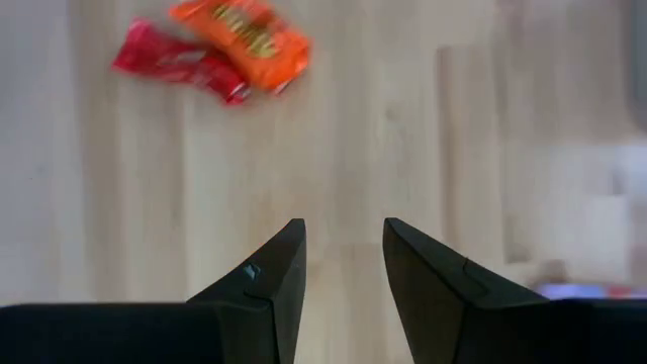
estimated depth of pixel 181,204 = 9 inches.
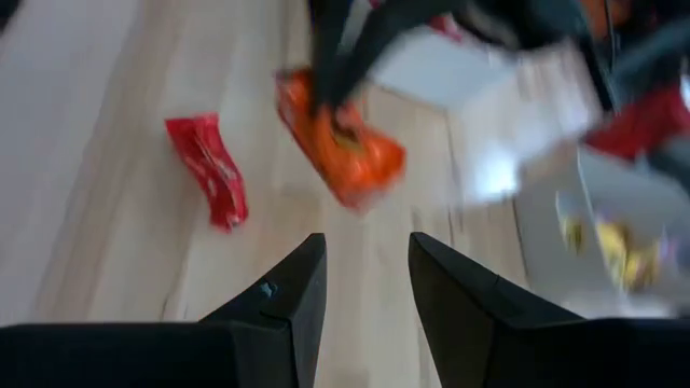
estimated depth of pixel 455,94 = 14 inches.
